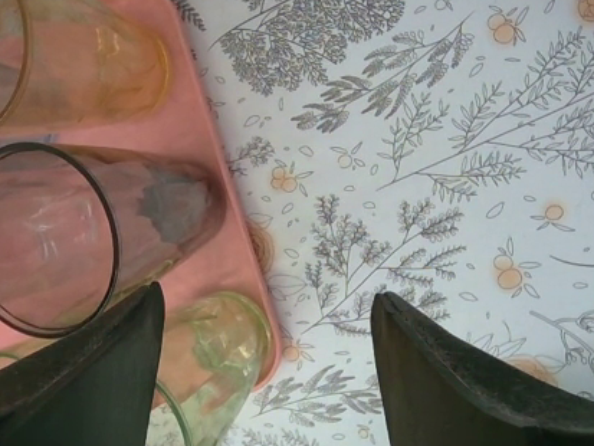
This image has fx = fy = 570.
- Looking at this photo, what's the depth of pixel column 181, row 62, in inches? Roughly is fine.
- about 14 inches
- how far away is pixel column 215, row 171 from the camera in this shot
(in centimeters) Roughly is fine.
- about 35 centimeters
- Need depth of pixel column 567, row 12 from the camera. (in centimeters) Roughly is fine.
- about 29 centimeters
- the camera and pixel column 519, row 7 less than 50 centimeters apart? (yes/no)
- yes
